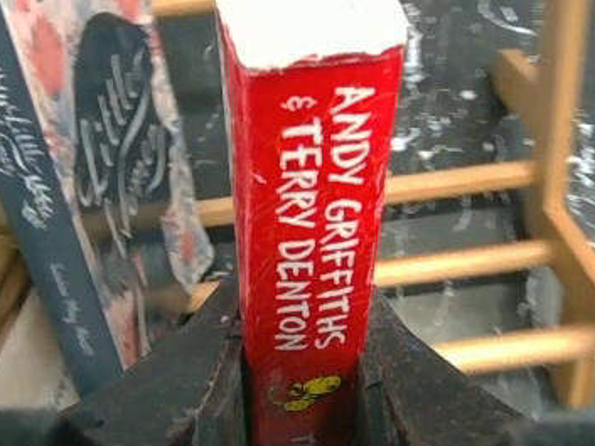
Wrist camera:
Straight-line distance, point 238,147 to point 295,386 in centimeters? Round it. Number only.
4
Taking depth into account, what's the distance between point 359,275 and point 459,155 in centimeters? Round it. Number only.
37
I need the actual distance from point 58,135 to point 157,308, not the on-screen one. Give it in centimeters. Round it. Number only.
12
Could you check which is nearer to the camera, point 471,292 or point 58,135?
point 58,135
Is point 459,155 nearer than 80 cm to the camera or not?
Yes
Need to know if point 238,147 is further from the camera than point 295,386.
No
